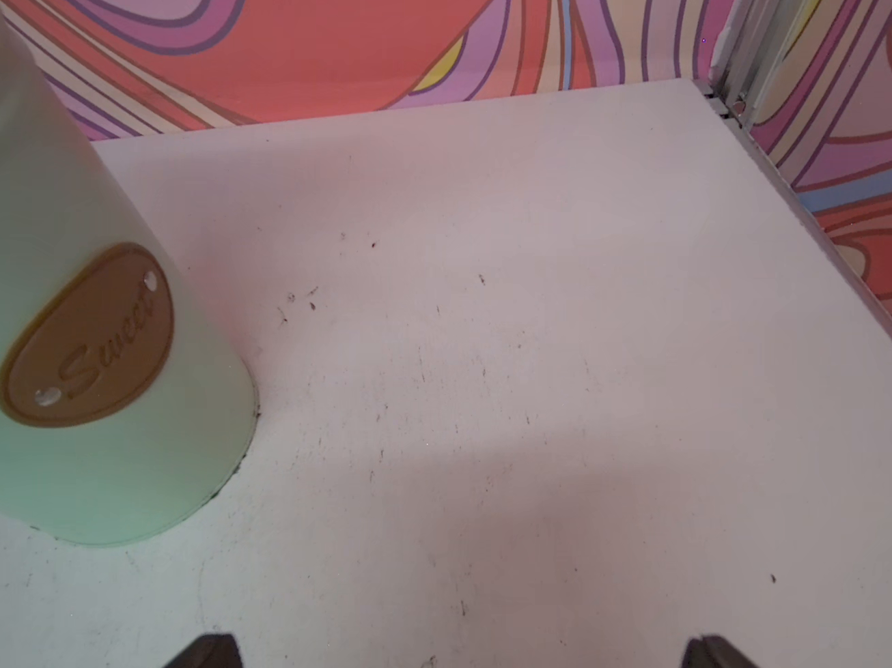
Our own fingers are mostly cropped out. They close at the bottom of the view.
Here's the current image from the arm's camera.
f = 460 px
Where does the mint-green pen cup sit laterally compared with the fingertips (cm)?
Answer:
Probably 12.1 centimetres left.
Tool tip moves 2.8 centimetres along its heading. Still short of the mint-green pen cup afterwards?
Answer:
Yes.
